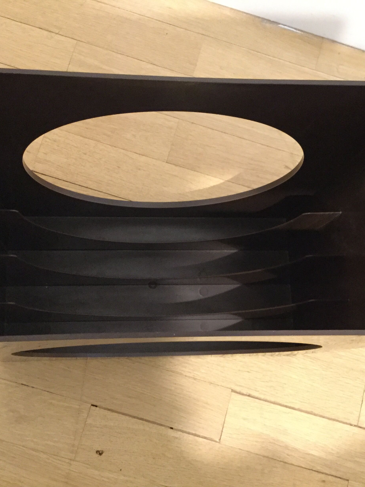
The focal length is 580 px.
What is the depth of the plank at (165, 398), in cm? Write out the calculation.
Endpoints: (85, 370), (226, 413)
True size ≈ 17.7 cm
Size in pixels = sqrt((226 - 85)^2 + (413 - 370)^2) = 147 px
Depth = focal length * true size / size in pixels = 580 * 17.7 / 147 = 69.8 cm
